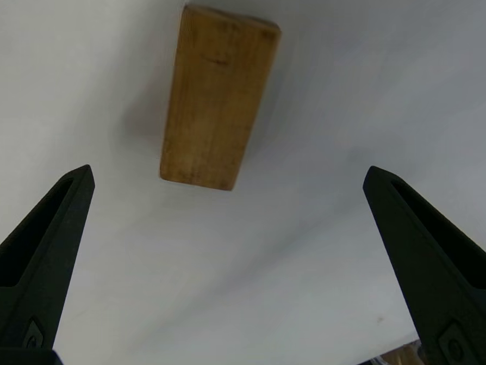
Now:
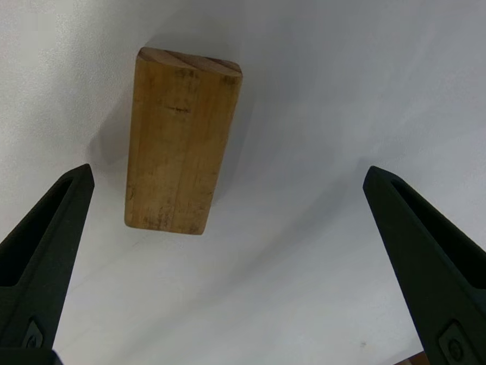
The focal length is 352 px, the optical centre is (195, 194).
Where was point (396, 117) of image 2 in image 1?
[415, 93]
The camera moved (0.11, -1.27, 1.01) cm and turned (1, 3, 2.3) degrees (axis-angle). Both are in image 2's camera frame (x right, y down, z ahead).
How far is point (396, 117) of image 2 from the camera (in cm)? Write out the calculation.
Match in image 1: (415, 93)
Lens distortion: small
With the camera's turn undone = (415, 93) rotated by (-1, -3, -2.3) degrees = (385, 94)
Disparity in y = 94 - 117 = -23 px
Pixels from centre = 94 - 194 = -100 px
Depth = (focal length * move down - pixels from centre * move ahead) / disparity = (352 * (-1.27) - (-100) * 1.01) / (-23) = (-447.04 - (-101)) / (-23) = -346.04 / (-23) = 15.0 cm
